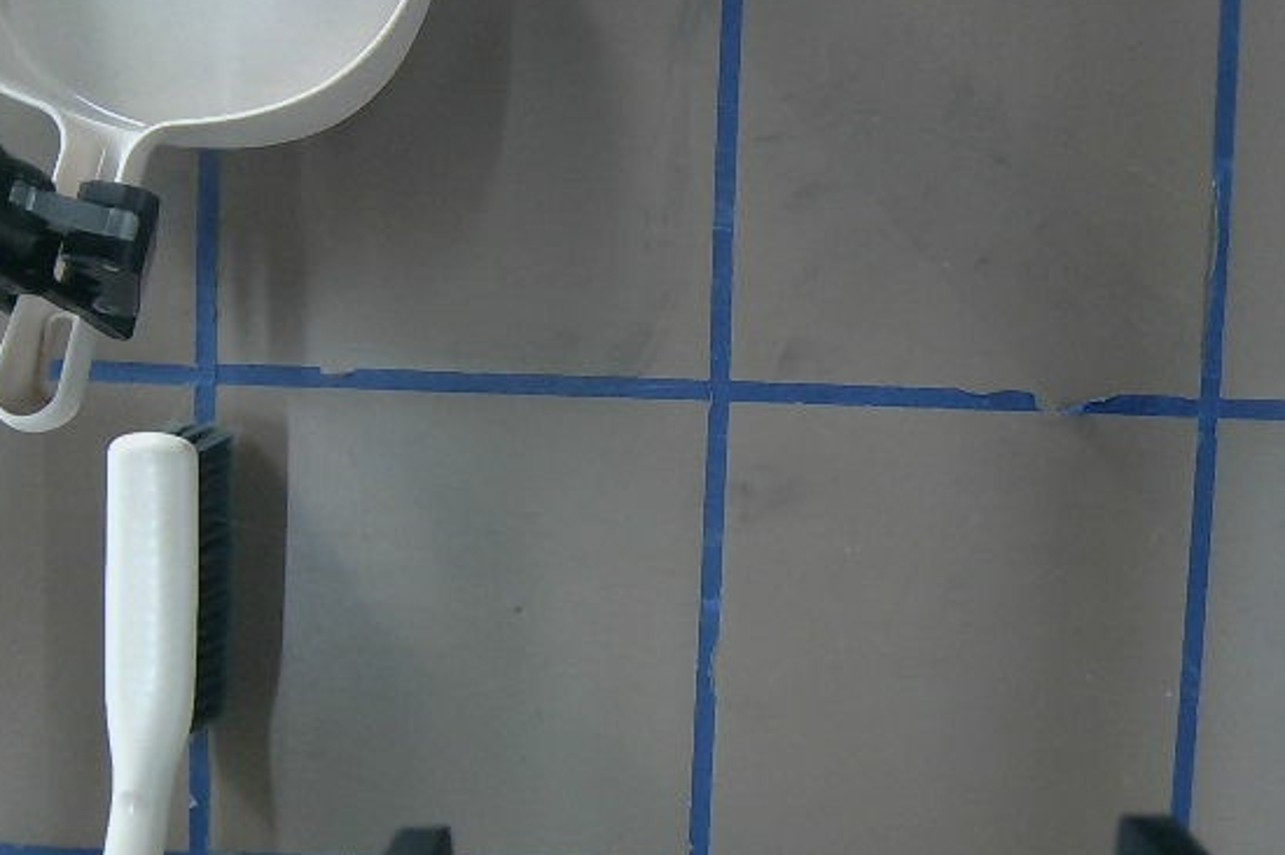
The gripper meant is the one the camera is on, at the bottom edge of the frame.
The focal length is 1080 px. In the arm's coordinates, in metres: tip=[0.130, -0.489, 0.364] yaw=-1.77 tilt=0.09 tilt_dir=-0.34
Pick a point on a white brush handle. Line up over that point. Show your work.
White brush handle: pixel (150, 466)
Where the gripper would land: (718, 573)
Gap right in the picture ~ -0.242 m
Gap up in the picture ~ 0.056 m
Picture right, in the arm's axes = (cos(yaw), sin(yaw)) = (cos(-1.77), sin(-1.77)) = (-0.198, -0.980)
Picture up, in the arm's axes = (-sin(yaw), cos(yaw)) = (0.980, -0.198)
Move = gap right * picture right + gap up * picture up = -0.242 * (-0.198, -0.980) + 0.056 * (0.980, -0.198) = (0.103, 0.226) m
New position = tip + move = (0.130, -0.489) + (0.103, 0.226) = (0.233, -0.263) m
Distance to move = sqrt(0.103**2 + 0.226**2) = 0.248 m
Lined up before the move (within 0.02 m)? 0.248 >= 0.02, so no
